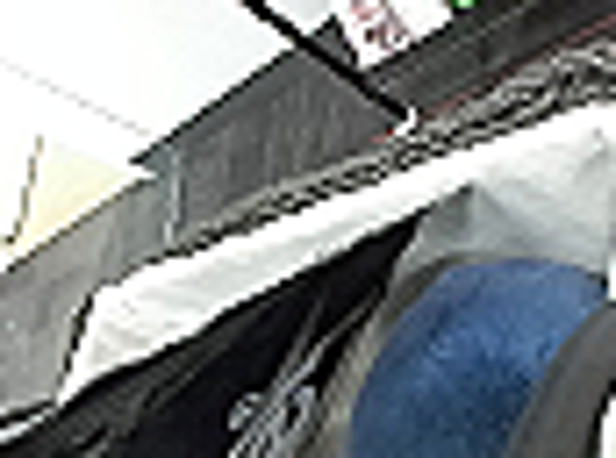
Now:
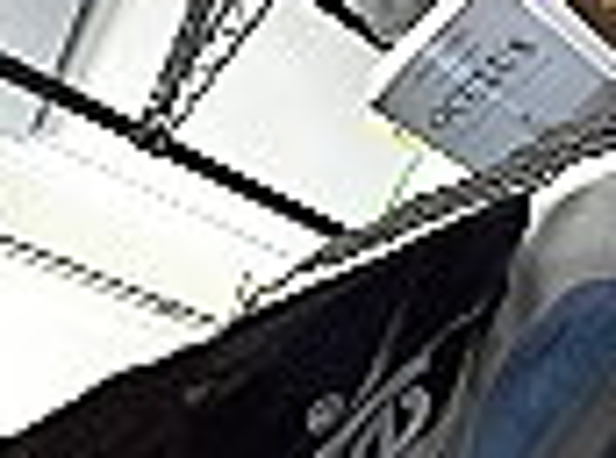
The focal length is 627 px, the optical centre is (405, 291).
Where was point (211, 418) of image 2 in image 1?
moved
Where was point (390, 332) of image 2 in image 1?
moved
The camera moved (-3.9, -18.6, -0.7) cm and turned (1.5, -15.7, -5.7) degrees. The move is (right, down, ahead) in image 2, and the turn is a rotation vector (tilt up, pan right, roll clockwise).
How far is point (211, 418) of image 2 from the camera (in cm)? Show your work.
Match in image 1: it moved, so can't triangulate
Estimated depth ≈ 21.7 cm
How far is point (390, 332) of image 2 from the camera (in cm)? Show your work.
Match in image 1: it moved, so can't triangulate
Estimated depth ≈ 25.7 cm
